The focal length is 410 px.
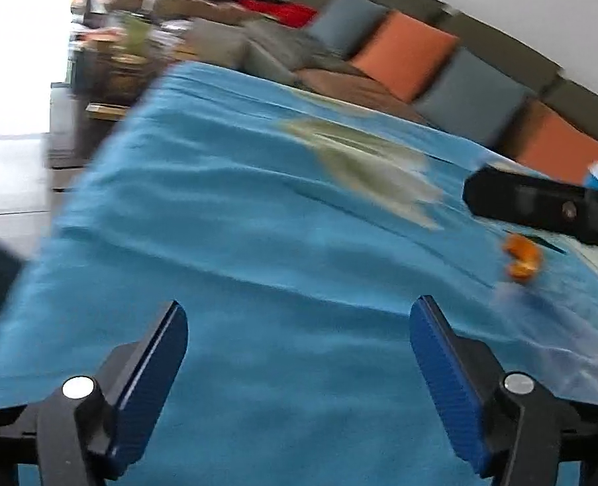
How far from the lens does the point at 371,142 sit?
1.237 feet

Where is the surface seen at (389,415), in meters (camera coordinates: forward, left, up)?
(0.164, -0.039, -0.076)

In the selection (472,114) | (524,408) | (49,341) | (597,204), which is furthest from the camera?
(472,114)

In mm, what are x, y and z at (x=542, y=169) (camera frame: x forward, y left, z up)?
(1279, -888, 246)

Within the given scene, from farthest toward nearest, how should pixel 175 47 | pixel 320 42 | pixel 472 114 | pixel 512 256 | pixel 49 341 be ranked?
pixel 320 42 → pixel 472 114 → pixel 175 47 → pixel 512 256 → pixel 49 341

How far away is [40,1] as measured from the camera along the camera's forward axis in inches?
100.30

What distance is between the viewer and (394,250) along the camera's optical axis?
25.8cm

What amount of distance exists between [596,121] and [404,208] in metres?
1.544

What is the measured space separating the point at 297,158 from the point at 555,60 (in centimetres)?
185.2

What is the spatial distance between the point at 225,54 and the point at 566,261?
3.153 feet

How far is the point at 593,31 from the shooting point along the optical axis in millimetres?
1286

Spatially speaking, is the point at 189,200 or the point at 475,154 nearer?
the point at 189,200

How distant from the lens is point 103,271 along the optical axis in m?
0.167

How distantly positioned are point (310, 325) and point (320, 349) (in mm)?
14

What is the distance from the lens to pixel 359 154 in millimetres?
320

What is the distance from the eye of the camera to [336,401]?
161 mm

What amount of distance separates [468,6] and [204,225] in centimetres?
224.1

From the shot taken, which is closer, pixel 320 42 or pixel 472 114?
pixel 472 114

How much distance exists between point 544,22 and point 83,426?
7.049 ft

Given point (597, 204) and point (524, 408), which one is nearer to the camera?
point (524, 408)

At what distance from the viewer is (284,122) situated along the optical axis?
0.335 m

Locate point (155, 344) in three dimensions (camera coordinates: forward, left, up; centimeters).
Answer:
(9.4, 3.5, -2.6)

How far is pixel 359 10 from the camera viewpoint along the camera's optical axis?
1930mm
